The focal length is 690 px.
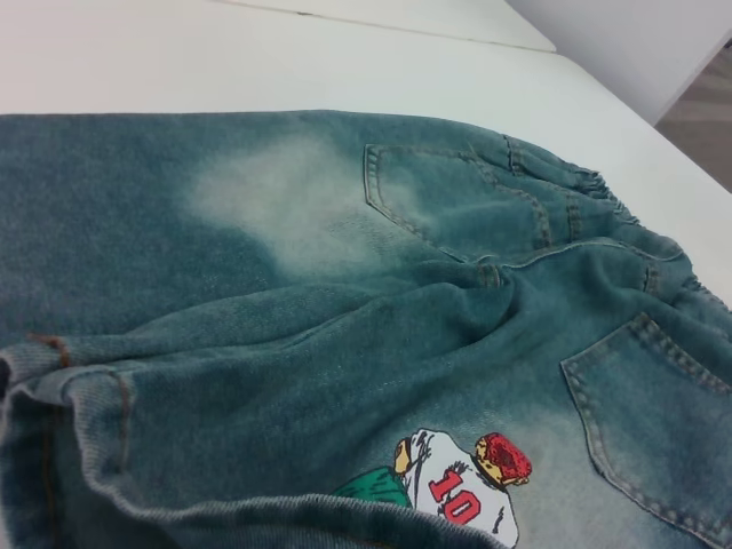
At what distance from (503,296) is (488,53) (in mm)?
475

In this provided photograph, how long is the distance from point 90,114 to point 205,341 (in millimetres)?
159

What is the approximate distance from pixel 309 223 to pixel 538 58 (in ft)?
1.91

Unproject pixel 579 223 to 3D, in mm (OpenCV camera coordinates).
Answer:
(154, -39, 489)

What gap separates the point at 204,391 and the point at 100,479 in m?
0.04

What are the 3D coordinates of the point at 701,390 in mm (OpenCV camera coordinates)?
(195, 63, 401)

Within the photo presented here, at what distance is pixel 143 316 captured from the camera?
261 mm

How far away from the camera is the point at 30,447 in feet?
0.59

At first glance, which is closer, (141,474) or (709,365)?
(141,474)

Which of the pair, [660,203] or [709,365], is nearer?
[709,365]

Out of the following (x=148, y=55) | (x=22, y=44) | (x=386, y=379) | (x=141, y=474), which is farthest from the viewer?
(x=148, y=55)

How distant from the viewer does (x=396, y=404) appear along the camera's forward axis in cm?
27.4

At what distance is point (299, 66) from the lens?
490 mm

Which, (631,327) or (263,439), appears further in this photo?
(631,327)

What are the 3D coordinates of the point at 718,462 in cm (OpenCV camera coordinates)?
(18.5, 9.4, 36.1)

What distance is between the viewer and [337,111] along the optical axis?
1.451ft

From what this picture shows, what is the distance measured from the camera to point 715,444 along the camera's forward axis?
14.61 inches

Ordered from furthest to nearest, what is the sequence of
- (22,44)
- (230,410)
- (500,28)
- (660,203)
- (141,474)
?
1. (500,28)
2. (660,203)
3. (22,44)
4. (230,410)
5. (141,474)

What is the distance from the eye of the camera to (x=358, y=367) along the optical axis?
0.893ft

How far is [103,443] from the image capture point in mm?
182

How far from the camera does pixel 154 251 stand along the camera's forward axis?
0.944 feet

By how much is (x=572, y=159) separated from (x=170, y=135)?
0.40 meters

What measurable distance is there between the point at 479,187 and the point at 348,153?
0.344ft
